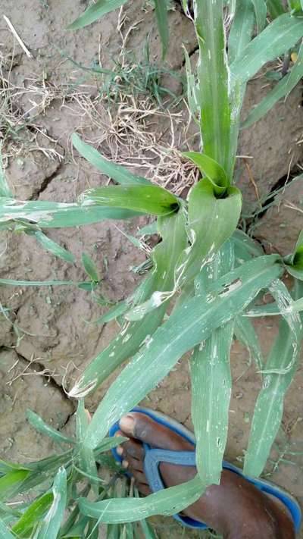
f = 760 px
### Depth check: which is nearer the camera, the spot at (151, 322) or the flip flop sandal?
the spot at (151, 322)

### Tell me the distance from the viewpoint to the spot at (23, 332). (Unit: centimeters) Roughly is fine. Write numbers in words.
eighty-seven centimetres

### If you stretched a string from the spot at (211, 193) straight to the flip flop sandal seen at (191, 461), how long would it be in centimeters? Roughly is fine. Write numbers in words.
forty centimetres

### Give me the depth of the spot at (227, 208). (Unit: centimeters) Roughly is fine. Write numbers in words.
fifty-seven centimetres

